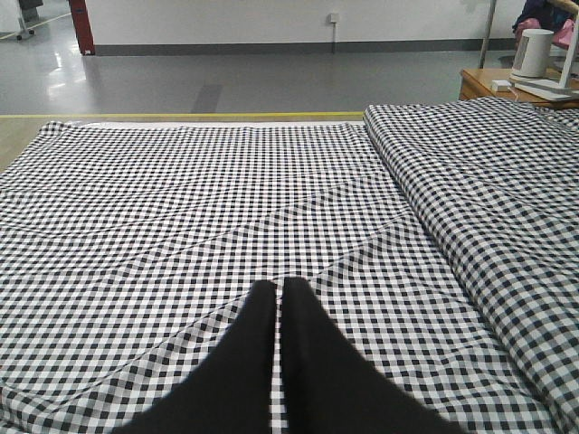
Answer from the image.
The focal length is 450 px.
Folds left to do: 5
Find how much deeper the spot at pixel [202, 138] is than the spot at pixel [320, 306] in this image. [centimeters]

129

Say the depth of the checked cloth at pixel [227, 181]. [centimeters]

113

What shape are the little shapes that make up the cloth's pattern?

They are small squares.

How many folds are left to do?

There are 5 folds left to do.

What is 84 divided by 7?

12

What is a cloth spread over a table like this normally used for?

Covering and protecting the table

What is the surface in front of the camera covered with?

A black and white checked cloth

